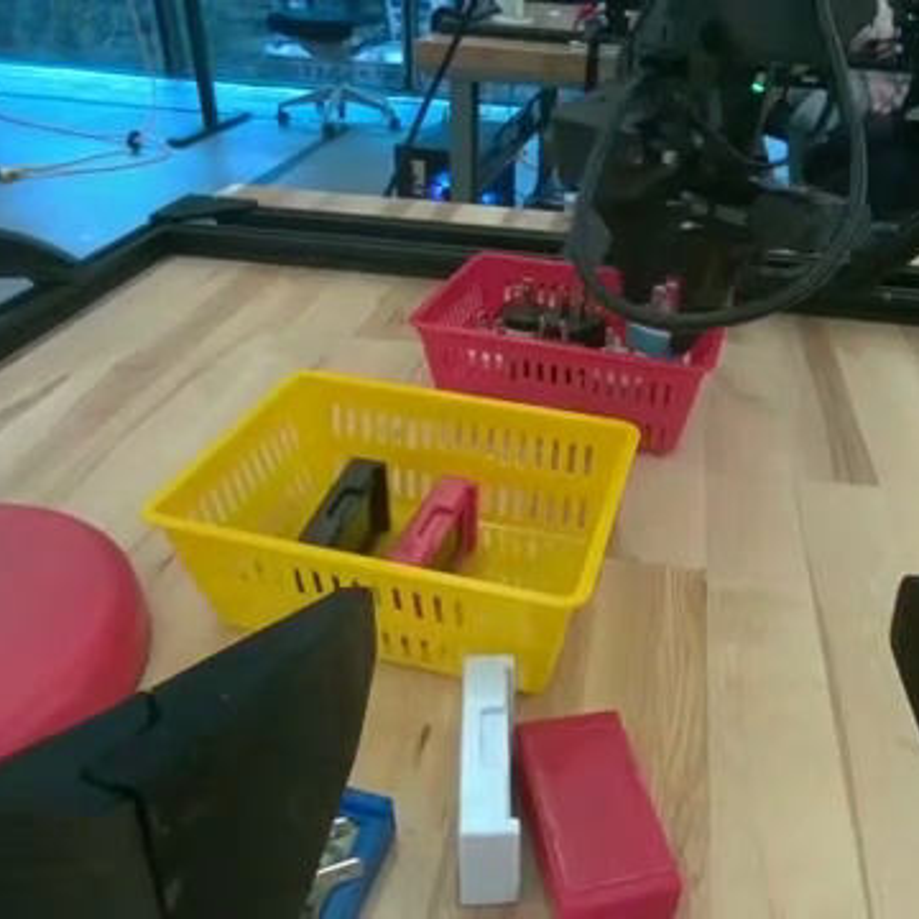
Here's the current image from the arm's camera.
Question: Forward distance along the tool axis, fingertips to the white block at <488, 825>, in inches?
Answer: 2.8 in

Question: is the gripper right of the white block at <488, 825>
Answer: yes

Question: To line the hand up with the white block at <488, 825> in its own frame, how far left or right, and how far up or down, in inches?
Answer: left: 1.2 in and down: 4.0 in

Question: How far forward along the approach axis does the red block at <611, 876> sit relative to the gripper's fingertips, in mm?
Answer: 73 mm

